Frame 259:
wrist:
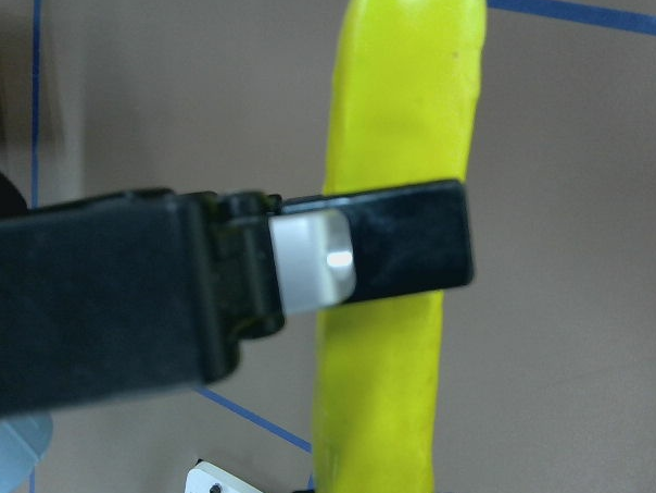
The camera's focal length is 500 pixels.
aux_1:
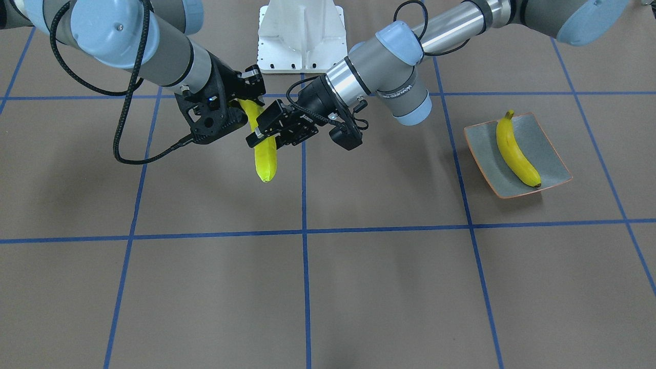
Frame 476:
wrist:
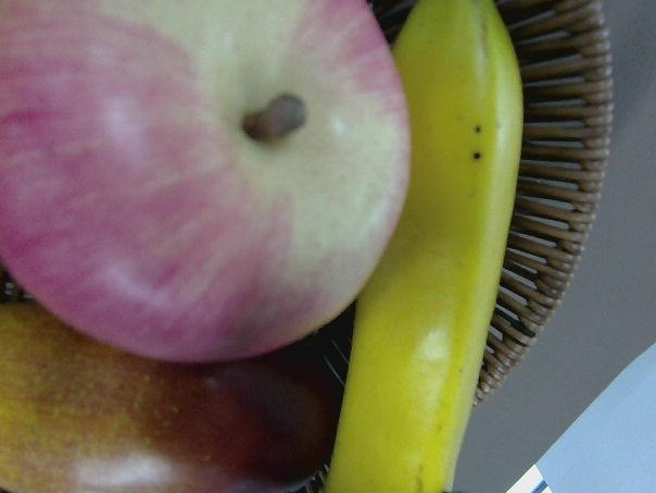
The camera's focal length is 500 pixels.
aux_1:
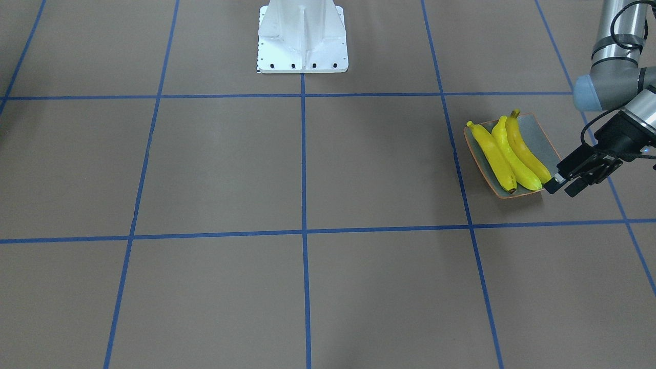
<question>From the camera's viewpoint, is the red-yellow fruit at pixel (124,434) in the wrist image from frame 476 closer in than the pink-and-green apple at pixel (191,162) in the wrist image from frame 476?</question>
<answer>No</answer>
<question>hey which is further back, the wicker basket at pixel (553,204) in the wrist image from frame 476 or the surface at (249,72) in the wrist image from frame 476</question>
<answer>wicker basket at pixel (553,204) in the wrist image from frame 476</answer>
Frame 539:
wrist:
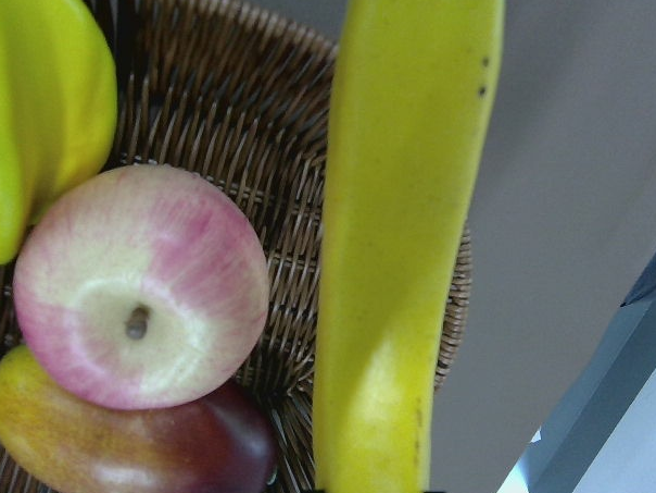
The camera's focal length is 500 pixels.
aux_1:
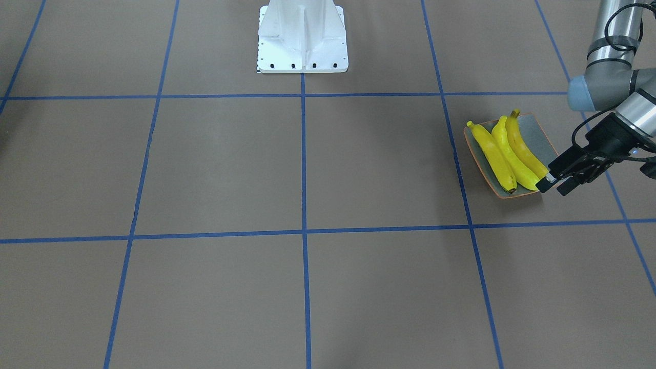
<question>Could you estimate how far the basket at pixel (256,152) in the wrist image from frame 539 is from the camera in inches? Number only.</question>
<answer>9.3</answer>
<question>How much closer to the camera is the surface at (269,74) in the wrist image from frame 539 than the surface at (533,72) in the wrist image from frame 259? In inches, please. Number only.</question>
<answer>4.3</answer>
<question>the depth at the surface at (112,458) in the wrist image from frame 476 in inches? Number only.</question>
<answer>4.7</answer>
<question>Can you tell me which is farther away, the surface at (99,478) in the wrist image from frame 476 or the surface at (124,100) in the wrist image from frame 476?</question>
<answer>surface at (99,478) in the wrist image from frame 476</answer>
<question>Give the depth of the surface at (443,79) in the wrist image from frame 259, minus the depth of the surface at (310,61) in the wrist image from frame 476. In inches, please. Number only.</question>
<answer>1.2</answer>
